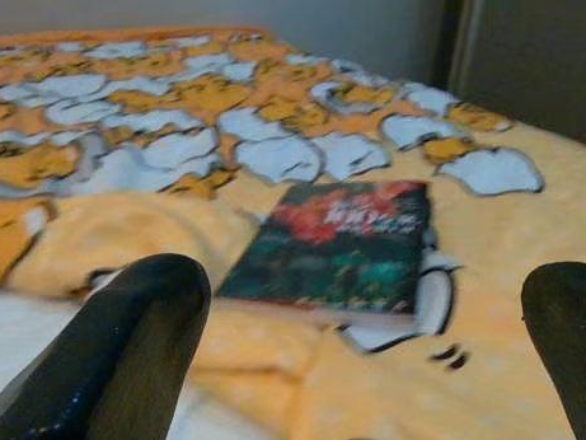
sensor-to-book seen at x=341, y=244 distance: 16 inches.
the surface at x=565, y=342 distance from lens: 3 inches.
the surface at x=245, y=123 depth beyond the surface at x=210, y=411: 16 inches.
